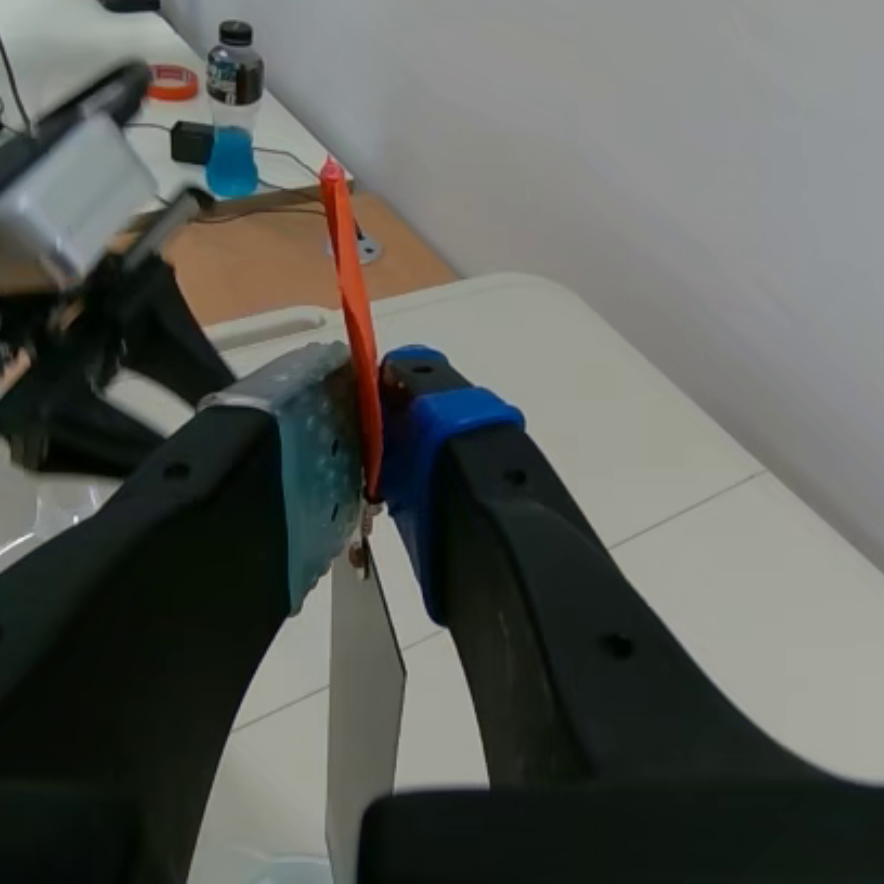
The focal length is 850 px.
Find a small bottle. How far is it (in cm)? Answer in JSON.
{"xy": [235, 66], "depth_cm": 100.5}
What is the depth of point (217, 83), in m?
1.027
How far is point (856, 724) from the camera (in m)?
0.466
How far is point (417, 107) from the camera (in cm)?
106.5
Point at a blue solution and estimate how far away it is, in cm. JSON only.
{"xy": [230, 170], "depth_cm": 111.8}
